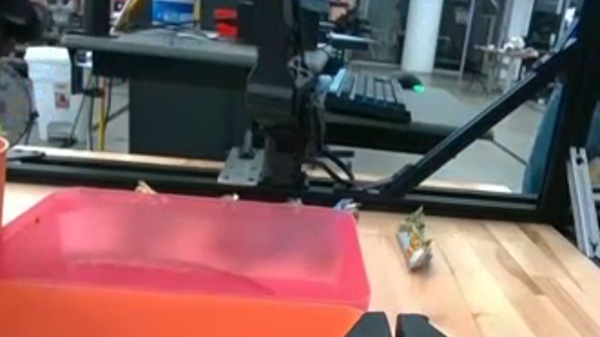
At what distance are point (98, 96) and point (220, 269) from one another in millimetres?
704

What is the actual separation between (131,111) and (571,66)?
6.655ft

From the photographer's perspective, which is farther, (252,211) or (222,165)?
(222,165)

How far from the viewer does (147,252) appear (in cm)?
52.7

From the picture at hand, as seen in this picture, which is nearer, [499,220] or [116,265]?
[116,265]

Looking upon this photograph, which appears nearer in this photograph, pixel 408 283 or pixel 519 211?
pixel 408 283

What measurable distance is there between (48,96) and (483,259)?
9.683 feet

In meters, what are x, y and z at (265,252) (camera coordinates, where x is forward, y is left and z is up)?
(0.524, 0.030, -0.076)

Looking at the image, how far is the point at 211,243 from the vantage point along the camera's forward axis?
1.725 ft

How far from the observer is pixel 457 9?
4.489 metres

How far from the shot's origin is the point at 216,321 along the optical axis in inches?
13.58

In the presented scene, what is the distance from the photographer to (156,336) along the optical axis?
0.350 m

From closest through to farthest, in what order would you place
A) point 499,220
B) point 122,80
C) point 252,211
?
1. point 252,211
2. point 499,220
3. point 122,80

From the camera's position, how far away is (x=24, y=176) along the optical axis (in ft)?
2.378

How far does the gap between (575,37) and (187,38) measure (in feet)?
2.318

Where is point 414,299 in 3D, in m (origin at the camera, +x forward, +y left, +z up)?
(0.511, -0.102, -0.118)

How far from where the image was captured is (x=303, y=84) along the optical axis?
2.349 ft

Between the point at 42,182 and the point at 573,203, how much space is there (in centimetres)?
64.1

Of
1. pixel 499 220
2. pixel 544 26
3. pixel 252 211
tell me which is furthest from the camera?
pixel 544 26

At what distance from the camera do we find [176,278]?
0.516 m

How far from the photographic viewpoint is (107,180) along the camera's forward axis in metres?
0.739

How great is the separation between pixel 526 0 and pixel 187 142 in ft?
10.101

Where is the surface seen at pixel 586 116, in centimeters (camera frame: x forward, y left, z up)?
(71.1, -35.3, 6.4)
